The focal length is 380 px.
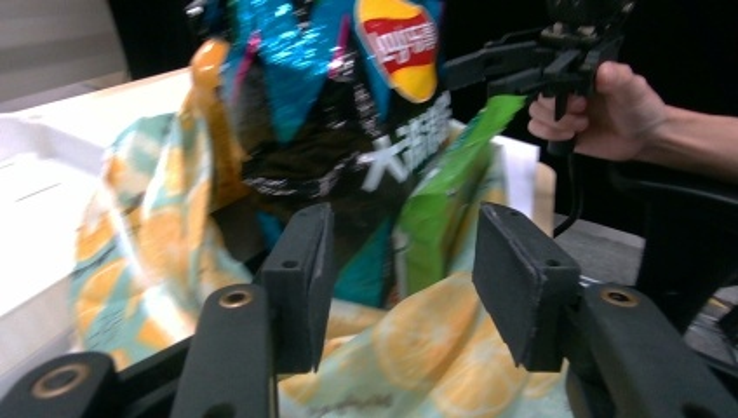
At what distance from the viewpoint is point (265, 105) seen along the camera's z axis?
14.4 cm

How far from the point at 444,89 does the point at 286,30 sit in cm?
10.6

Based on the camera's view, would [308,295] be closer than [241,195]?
Yes

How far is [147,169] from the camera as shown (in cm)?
20.7

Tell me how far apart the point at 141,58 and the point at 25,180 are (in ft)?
4.03

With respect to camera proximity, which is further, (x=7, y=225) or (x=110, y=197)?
(x=7, y=225)

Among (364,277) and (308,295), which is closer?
(308,295)

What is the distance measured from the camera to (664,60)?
96.1 centimetres

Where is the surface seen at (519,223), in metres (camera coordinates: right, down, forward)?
(0.036, 0.003, 0.090)

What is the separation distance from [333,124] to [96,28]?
187.6cm

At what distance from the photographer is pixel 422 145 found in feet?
0.59

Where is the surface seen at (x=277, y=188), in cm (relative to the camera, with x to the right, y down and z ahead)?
(-4.1, -0.9, 17.0)

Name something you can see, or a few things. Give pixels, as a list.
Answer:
- fabric [418,347]

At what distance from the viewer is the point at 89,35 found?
1.49 meters

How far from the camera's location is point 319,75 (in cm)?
14.0

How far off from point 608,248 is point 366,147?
1.64 metres

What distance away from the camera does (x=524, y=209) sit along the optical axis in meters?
0.39

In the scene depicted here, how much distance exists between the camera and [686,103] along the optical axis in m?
0.98
